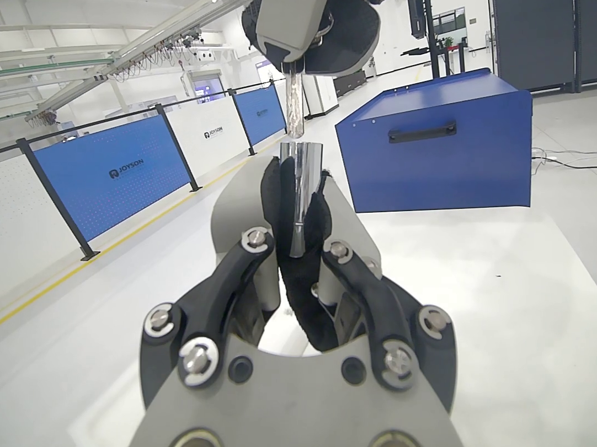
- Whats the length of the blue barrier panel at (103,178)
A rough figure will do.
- 52 inches
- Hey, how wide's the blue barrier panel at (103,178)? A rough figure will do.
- 37 inches
